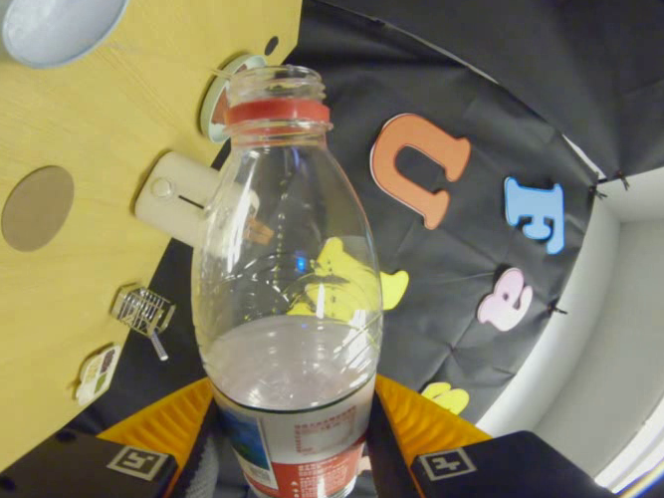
Query: How far is the spot at pixel (494, 345) located from the bottle at (288, 278)? [centimeters]
Result: 124 centimeters.
Query: How far is the spot at pixel (24, 187) located from the spot at pixel (416, 227)? [centimeters]
Result: 91 centimeters.
Query: How far is the spot at pixel (210, 49) located from the spot at pixel (537, 150)? [centimeters]
Result: 117 centimeters.
Query: How far is the spot at pixel (331, 472) located from the spot at pixel (247, 165)? [centimeters]
Result: 13 centimeters.
Query: From where this photo was taken, how far away is the spot at pixel (416, 227)? [centimeters]
Result: 93 centimeters.
Query: Can you tell me whether the spot at pixel (494, 345) or the spot at pixel (331, 472) is closer to the camera?
Result: The spot at pixel (331, 472).
